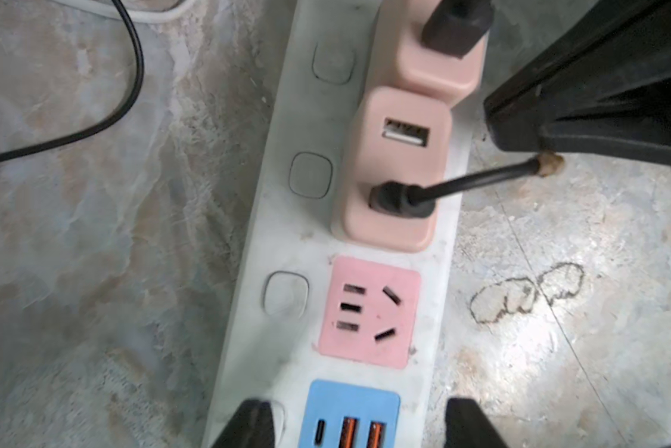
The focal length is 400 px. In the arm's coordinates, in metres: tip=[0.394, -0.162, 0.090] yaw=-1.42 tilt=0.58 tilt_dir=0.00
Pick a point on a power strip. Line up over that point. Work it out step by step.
Power strip: at (283, 225)
Spot straight below the gripper: (346, 354)
Gap right in the image ≈ -0.023 m
Gap up in the image ≈ 0.043 m
Image right, in the arm's axes = (cos(yaw), sin(yaw)) = (cos(-1.42), sin(-1.42)) = (0.150, -0.989)
Image up, in the arm's axes = (-sin(yaw), cos(yaw)) = (0.989, 0.150)
Move = gap right · image right + gap up · image up = -0.023 · (0.150, -0.989) + 0.043 · (0.989, 0.150) = (0.039, 0.029) m
Target = tip + move = (0.394, -0.162) + (0.039, 0.029) = (0.433, -0.133) m
Distance to move = √(0.039² + 0.029²) = 0.049 m
Already lined up (within 0.02 m)? 0.049 ≥ 0.02, so no
